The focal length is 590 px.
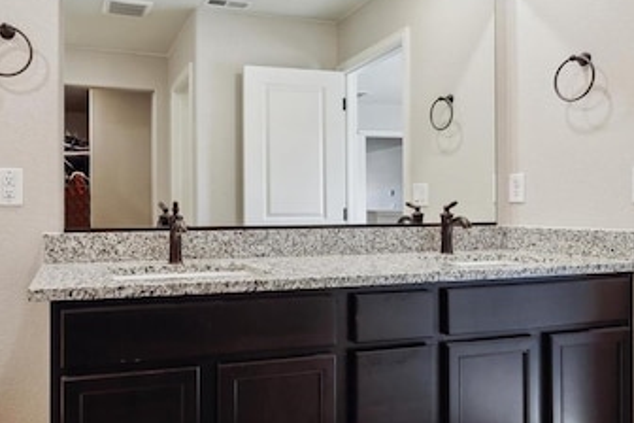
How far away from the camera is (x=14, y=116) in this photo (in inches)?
73.2

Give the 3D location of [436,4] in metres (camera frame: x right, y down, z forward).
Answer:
(0.49, -0.87, 2.57)

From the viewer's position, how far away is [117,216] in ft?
6.66

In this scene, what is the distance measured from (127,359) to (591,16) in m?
2.00

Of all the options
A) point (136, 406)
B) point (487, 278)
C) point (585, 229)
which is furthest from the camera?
point (585, 229)

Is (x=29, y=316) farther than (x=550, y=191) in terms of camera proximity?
No

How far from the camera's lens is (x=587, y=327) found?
2.05 m

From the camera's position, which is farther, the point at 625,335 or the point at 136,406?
the point at 625,335

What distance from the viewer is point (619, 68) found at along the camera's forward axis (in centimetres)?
217

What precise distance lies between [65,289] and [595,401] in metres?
1.73

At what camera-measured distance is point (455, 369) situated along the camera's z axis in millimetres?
1823

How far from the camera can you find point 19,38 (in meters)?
1.87

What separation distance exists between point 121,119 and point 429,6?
54.0 inches

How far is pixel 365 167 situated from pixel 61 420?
151 cm

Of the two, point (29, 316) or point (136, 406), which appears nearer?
point (136, 406)

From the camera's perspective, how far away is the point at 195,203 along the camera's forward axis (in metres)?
2.14

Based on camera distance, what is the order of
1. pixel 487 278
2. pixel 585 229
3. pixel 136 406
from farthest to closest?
1. pixel 585 229
2. pixel 487 278
3. pixel 136 406

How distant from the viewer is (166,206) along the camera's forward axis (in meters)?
2.10

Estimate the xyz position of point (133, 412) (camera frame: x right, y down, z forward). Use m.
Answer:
(-0.46, 0.51, 1.44)

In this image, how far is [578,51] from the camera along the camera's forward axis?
2331mm

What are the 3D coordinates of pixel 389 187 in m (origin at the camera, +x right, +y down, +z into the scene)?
(0.29, -0.10, 2.50)

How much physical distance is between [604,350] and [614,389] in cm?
14

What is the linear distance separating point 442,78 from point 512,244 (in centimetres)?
77
